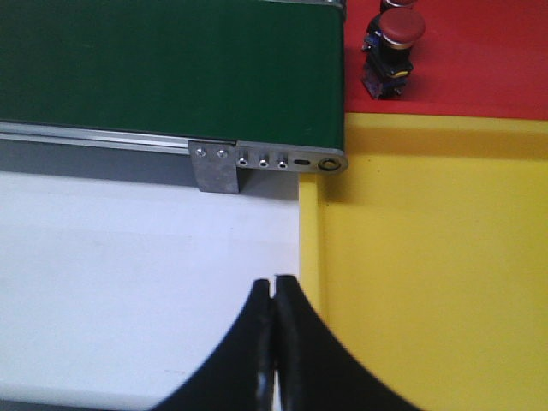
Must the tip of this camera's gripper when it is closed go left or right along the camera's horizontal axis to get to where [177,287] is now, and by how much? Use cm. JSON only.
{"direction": "left", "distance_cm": 7.3}

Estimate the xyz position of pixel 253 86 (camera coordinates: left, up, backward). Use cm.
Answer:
(1.4, 8.2, -31.9)

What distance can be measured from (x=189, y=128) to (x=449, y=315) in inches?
9.11

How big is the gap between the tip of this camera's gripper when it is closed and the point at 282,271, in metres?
0.21

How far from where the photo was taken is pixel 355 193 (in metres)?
0.36

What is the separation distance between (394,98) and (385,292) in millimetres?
192

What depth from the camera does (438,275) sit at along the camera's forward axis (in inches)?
12.74

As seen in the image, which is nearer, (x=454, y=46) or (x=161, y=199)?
(x=161, y=199)

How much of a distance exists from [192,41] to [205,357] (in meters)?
0.24

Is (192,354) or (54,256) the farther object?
(54,256)

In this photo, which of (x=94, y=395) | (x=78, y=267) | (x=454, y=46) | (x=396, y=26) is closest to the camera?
(x=94, y=395)

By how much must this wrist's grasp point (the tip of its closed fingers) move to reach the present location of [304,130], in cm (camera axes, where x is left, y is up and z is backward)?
(-2.1, 7.8, -18.4)

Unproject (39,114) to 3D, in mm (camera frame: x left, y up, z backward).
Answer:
(164, 57, -300)

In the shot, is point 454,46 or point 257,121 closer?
point 257,121

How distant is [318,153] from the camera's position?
0.961 ft

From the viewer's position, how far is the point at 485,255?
0.33 meters

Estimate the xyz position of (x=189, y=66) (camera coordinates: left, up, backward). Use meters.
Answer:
(0.063, 0.100, -0.327)

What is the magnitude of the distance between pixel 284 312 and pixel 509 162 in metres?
0.35

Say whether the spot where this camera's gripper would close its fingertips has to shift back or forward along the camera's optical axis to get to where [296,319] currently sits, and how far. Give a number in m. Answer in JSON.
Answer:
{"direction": "back", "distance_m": 0.028}

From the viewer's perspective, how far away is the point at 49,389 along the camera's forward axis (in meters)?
0.28

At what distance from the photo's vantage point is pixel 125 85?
1.036 feet

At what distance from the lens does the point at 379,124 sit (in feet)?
1.17

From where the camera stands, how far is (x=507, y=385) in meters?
0.29

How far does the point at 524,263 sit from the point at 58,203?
373 mm

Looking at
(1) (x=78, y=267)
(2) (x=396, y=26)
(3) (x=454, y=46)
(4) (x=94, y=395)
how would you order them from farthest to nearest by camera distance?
(3) (x=454, y=46) > (2) (x=396, y=26) > (1) (x=78, y=267) > (4) (x=94, y=395)

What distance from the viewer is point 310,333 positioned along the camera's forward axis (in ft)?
0.27

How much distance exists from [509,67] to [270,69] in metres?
0.27
